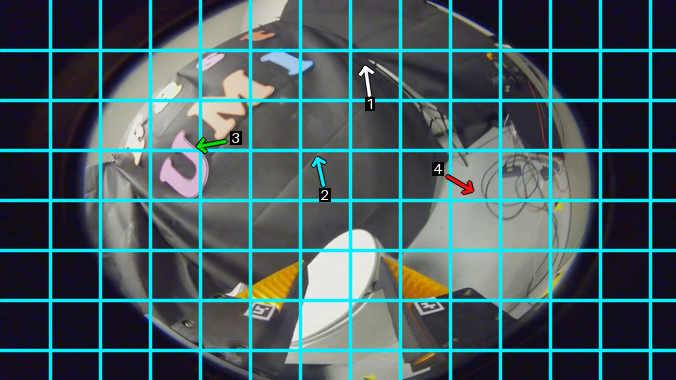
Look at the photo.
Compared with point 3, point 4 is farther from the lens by 5.7 in.
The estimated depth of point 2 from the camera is 28.1 in.
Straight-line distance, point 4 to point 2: 30.7 in.
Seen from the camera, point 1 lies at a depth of 26.9 in.
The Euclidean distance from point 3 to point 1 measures 38.0 in.
